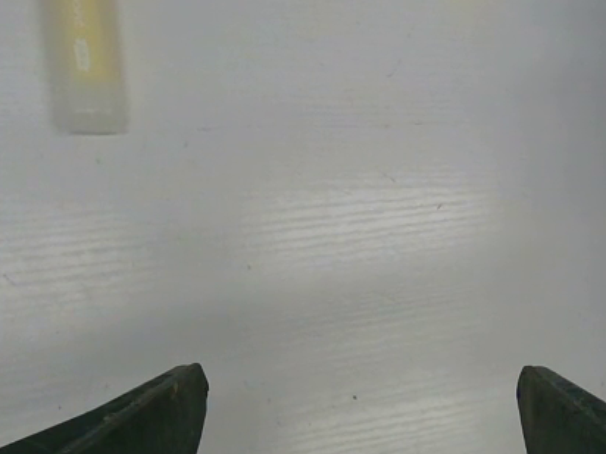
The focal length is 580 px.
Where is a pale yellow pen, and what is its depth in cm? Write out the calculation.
Pixel: (83, 44)
Edge pixels: (48, 46), (118, 38)
Size in the image = √((118 - 48)² + (46 - 38)²) = 70 px
True size ≈ 2.7 cm
Depth = focal length × true size / size in the image = 580 × 2.7 / 70 = 22.4 cm
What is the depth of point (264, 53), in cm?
26.7
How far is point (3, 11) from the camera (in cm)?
22.7
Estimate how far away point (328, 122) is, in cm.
27.9
